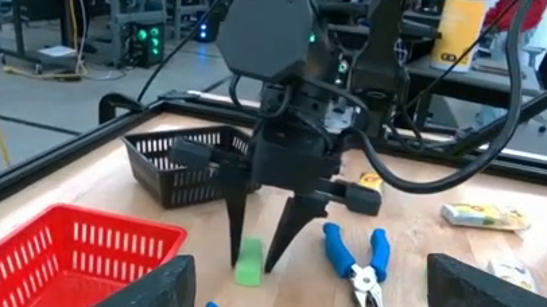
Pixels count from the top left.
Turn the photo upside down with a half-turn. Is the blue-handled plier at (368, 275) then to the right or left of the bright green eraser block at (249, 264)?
left
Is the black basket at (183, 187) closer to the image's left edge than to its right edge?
yes
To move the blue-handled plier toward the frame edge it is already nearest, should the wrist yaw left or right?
left
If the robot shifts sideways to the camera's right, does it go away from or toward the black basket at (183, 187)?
away from
